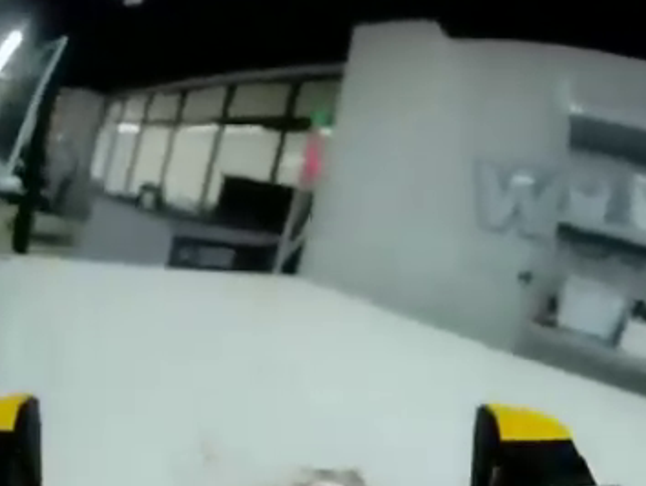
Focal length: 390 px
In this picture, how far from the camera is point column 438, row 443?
358mm
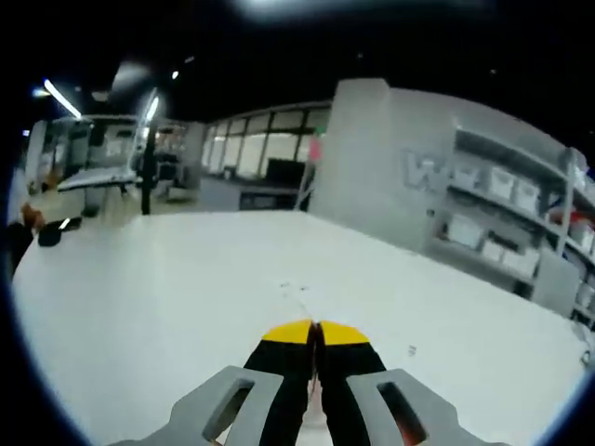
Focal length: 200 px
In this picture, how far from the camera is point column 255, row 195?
2270mm
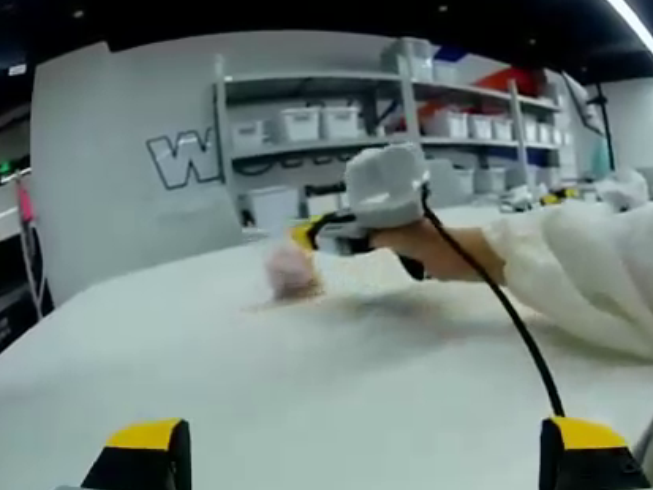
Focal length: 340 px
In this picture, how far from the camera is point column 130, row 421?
204mm
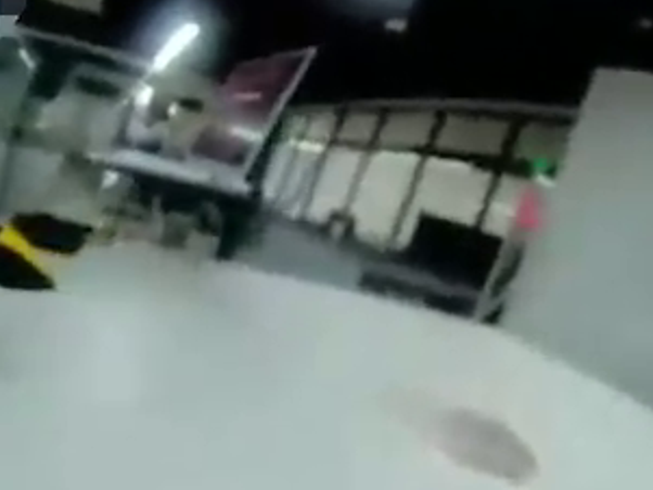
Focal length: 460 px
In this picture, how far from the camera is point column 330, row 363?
441mm
